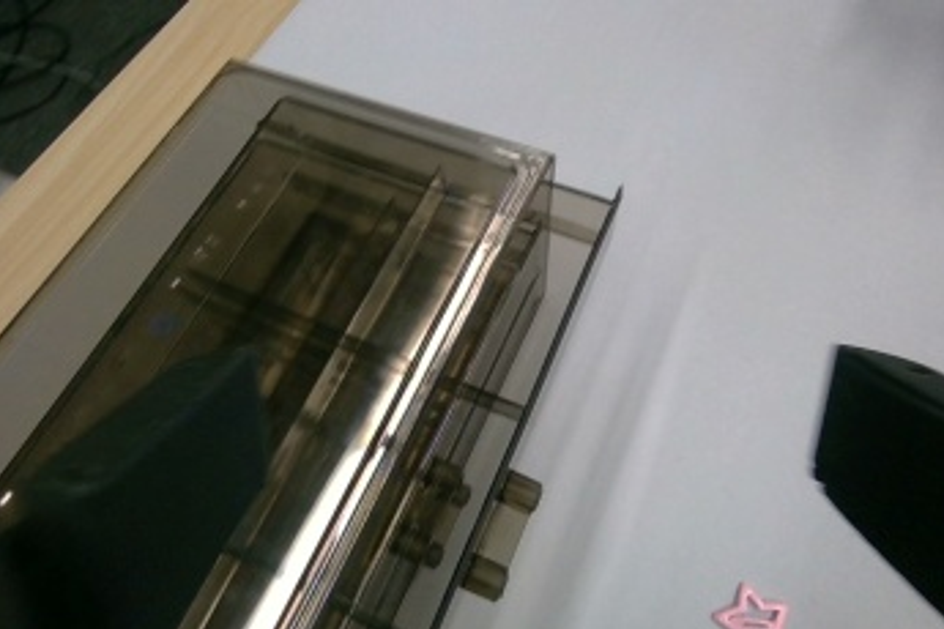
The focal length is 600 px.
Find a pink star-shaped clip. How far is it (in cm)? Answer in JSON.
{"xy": [751, 619], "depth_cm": 23.5}
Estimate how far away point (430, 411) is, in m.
0.181
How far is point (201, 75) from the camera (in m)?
0.388
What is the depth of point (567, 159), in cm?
32.7
